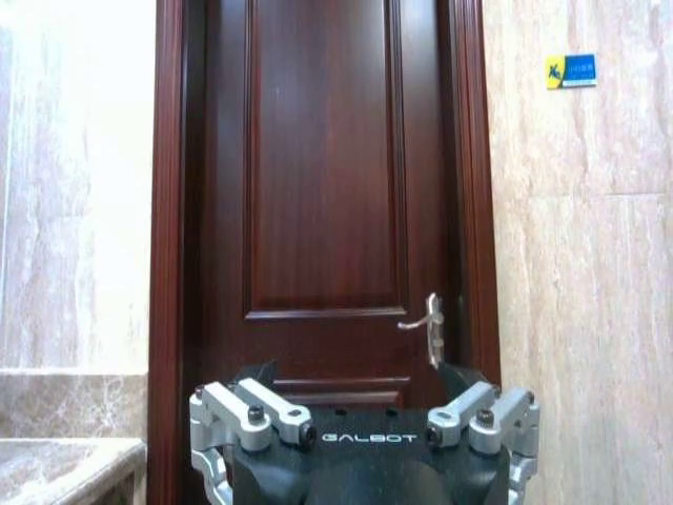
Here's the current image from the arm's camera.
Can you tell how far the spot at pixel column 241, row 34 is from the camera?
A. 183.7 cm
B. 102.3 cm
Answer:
B
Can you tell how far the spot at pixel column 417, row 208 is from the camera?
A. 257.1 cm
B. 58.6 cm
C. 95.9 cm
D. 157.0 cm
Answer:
C
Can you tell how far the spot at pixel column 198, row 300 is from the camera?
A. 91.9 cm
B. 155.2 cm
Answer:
A
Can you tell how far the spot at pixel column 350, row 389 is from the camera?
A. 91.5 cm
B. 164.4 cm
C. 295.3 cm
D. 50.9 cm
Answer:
A
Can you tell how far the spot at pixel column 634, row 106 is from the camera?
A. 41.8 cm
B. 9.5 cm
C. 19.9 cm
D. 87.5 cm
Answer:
D
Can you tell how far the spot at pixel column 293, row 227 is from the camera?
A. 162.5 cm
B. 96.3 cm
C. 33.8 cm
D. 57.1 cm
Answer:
B
